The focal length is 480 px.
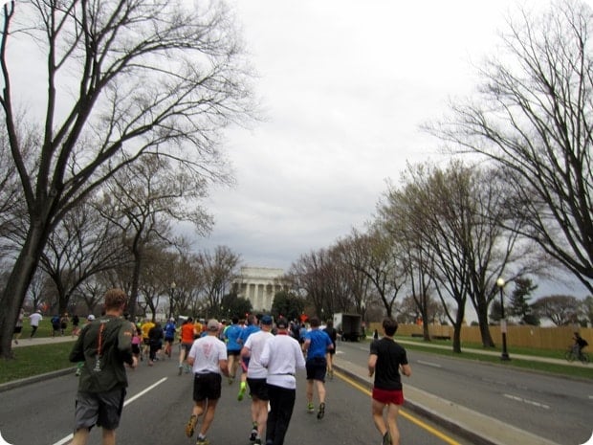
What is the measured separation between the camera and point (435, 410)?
917 centimetres

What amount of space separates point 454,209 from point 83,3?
2261cm

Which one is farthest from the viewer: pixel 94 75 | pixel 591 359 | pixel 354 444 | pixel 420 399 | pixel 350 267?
pixel 350 267

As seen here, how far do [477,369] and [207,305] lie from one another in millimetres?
59006

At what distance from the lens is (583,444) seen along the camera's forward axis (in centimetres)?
706

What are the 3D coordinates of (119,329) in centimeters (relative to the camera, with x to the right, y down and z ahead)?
(-186, 113, 500)

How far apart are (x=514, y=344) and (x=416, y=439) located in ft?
147

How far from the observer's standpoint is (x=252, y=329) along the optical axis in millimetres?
12258

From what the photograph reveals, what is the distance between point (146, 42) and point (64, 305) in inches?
1327

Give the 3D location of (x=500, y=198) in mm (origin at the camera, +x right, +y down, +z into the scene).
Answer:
(11470, -1343, 26734)

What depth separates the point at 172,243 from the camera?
30.2 meters

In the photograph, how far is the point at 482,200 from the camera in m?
29.1

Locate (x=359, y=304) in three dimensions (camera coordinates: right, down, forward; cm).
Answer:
(827, 1086, 6281)

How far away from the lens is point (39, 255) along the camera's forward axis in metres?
19.0

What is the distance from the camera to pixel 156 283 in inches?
2378

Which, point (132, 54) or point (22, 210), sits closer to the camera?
point (132, 54)

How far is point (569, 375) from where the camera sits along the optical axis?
1972cm

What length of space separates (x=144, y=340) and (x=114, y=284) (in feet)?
143

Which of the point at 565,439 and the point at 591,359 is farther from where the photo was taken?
the point at 591,359

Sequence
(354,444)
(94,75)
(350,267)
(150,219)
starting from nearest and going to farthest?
(354,444) < (94,75) < (150,219) < (350,267)

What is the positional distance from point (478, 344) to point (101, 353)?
47448mm

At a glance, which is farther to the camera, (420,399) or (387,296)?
(387,296)

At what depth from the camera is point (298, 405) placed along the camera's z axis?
10.3 meters
